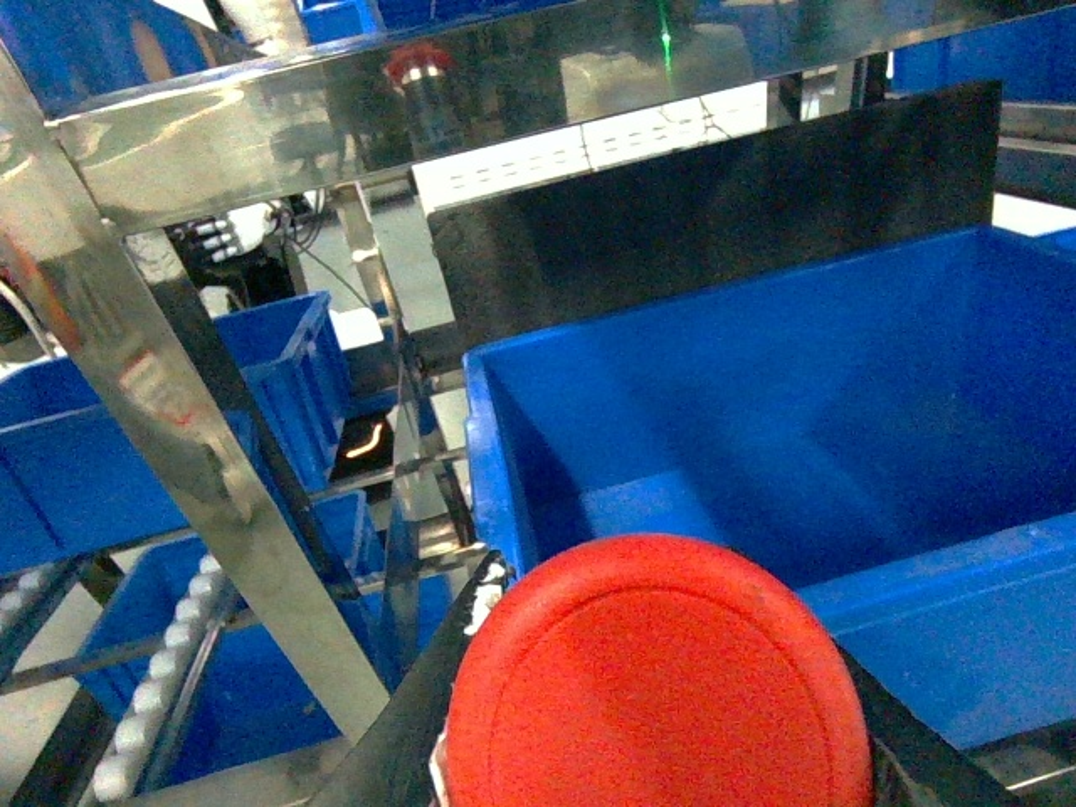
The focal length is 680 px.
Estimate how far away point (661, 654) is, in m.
0.064
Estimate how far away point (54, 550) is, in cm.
77.6
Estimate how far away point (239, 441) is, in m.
0.280
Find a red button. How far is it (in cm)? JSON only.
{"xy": [656, 696], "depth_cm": 6.4}
